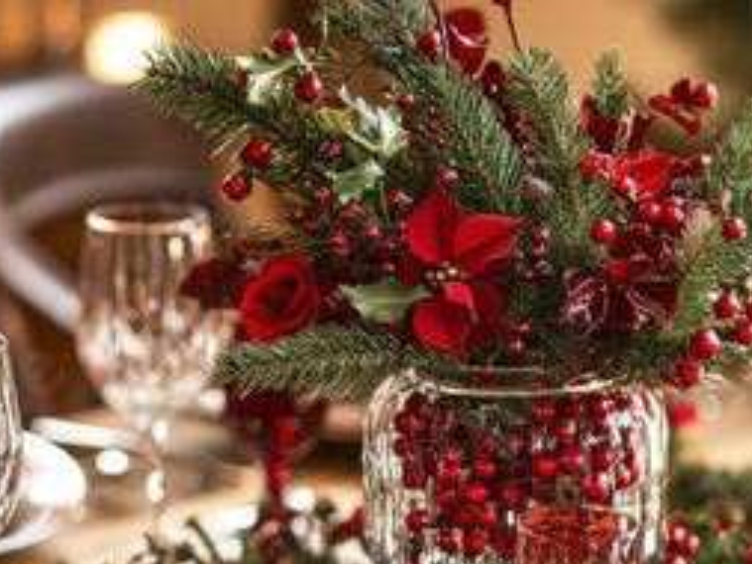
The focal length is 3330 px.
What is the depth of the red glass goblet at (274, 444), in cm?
193.3
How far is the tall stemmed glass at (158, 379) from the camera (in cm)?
192.1
